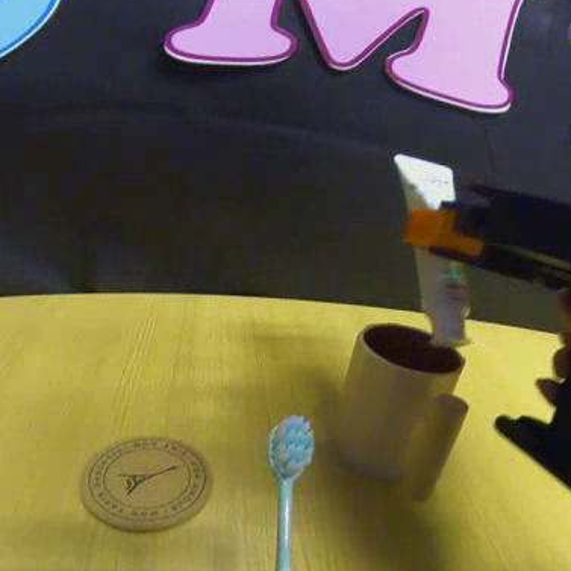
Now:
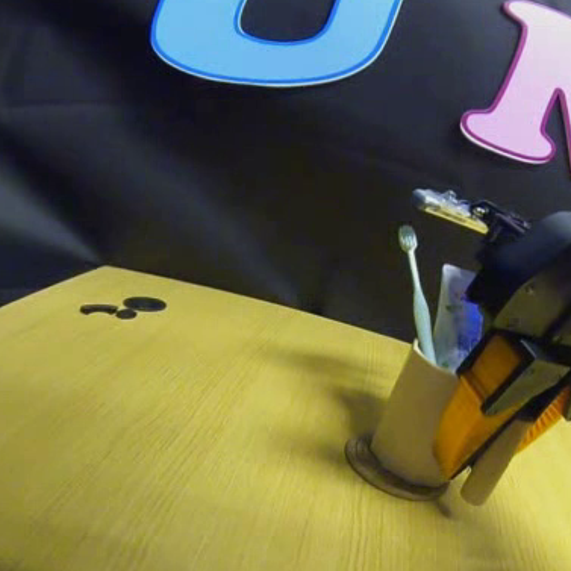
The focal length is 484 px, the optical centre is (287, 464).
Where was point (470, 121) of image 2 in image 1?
[176, 40]
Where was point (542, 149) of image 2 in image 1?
[279, 45]
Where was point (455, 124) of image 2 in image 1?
[159, 49]
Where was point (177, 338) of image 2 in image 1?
out of view
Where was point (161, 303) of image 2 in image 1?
out of view
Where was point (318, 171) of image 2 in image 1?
[26, 147]
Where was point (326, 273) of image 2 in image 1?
[75, 249]
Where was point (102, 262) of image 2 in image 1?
out of view
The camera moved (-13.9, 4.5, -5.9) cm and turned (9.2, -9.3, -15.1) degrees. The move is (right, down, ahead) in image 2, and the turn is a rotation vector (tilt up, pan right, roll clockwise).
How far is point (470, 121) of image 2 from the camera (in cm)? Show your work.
Same point in image 1: (176, 40)
Lens distortion: too large to triangulate
Estimated depth ≈ 38.3 cm
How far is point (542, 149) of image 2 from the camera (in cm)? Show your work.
Same point in image 1: (279, 45)
Lens distortion: too large to triangulate
Estimated depth ≈ 38.8 cm
